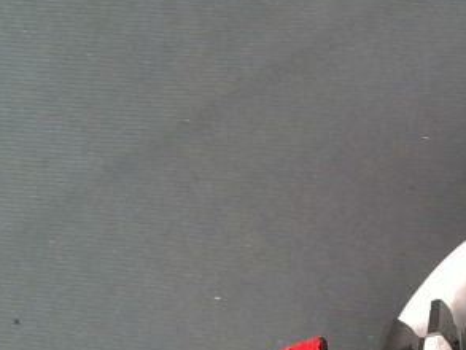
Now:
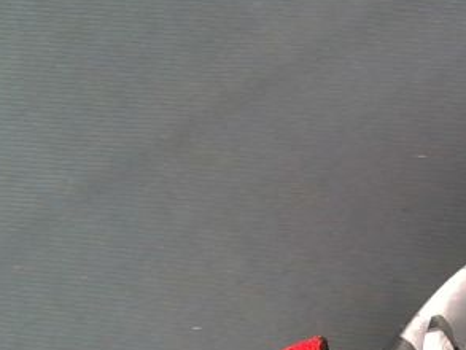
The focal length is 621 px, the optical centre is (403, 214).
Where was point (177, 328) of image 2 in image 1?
[199, 298]
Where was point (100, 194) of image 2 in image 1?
[128, 174]
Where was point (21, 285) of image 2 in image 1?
[55, 258]
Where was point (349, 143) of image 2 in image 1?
[358, 126]
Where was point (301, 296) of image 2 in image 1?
[314, 269]
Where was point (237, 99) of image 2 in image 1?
[254, 85]
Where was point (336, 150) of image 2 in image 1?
[346, 132]
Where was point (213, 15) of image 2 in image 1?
[232, 5]
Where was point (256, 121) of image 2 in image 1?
[272, 105]
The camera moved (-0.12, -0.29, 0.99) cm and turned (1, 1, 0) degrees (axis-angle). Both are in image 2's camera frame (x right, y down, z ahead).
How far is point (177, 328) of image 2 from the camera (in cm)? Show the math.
In image 1: (199, 298)
Lens distortion: small
Without the rotation = (199, 298) rotated by (-1, -1, 0) degrees = (186, 310)
Disparity in y = 310 - 328 = -18 px
Pixels from centre = 310 - 214 = 96 px
Depth = (focal length * move down - pixels from centre * move ahead) / disparity = (621 * (-0.29) - 96 * 0.99) / (-18) = (-180.09 - 95.04) / (-18) = -275.13 / (-18) = 15.3 cm
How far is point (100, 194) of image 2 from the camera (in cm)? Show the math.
In image 1: (128, 174)
Lens distortion: small
Without the rotation = (128, 174) rotated by (-1, -1, 0) degrees = (115, 185)
Disparity in x = 115 - 100 = 15 px
Pixels from centre = 115 - 403 = -288 px
Depth = (focal length * move right - pixels from centre * move ahead) / disparity = (621 * (-0.12) - (-288) * 0.99) / 15 = (-74.52 - (-285.12)) / 15 = 210.6 / 15 = 14.0 cm
